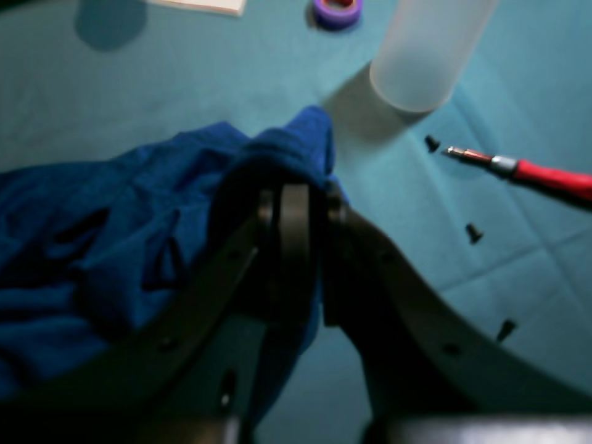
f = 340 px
Straight-line distance, the t-shirt at (38,247) to the frosted white cylinder at (427,56): 31.2 centimeters.
Straight-line distance, point (137,108) to the red-handled screwdriver at (563,182): 37.4 centimeters.
Straight-line distance, point (253,236) to point (234,283): 2.0 centimeters.
Straight-line distance, point (324,393) to point (111,185): 20.0 centimeters.
Straight-line distance, point (532,238) to point (172,248): 27.8 centimeters.
The red-handled screwdriver at (563,182) lies at roughly 27.7 centimeters from the camera.
